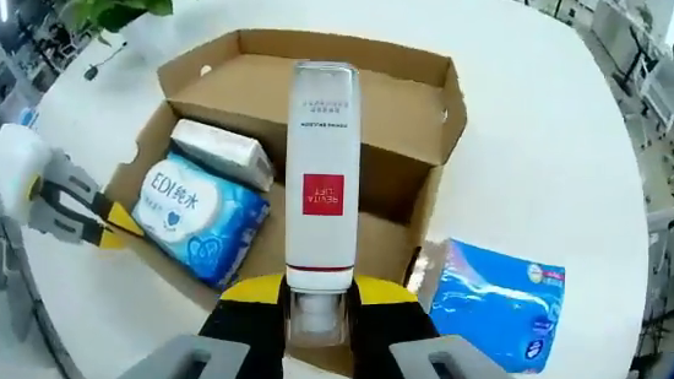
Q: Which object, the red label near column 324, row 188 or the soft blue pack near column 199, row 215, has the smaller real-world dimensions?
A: The red label
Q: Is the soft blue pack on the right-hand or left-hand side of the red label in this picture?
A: Left
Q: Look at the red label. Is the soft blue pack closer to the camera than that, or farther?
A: Farther
